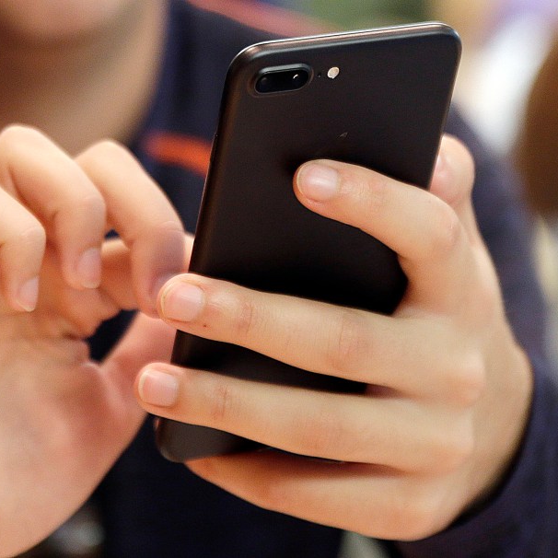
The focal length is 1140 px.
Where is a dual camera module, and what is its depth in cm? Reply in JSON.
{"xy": [287, 78], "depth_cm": 37.8}
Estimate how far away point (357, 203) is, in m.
0.387
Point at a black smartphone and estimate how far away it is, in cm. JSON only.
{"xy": [262, 203], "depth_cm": 39.8}
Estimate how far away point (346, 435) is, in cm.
41.1
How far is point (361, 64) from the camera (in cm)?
38.4
